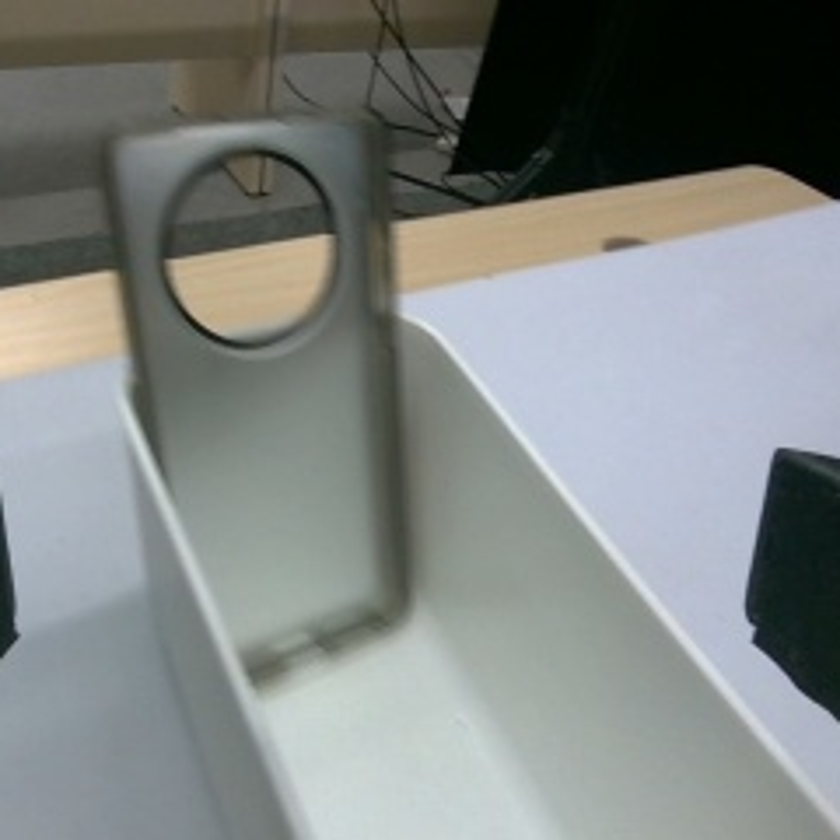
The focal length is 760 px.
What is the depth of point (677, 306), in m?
0.438
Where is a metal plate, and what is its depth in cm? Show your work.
Location: (264, 407)
Edge pixels: (243, 123), (276, 661)
Apparent size = sqrt((276 - 243)^2 + (661 - 123)^2) = 539 px
True size ≈ 16.3 cm
Distance from the camera = focal length * true size / apparent size = 760 * 16.3 / 539 = 23.0 cm
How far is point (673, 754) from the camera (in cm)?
16.9
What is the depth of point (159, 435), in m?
0.202
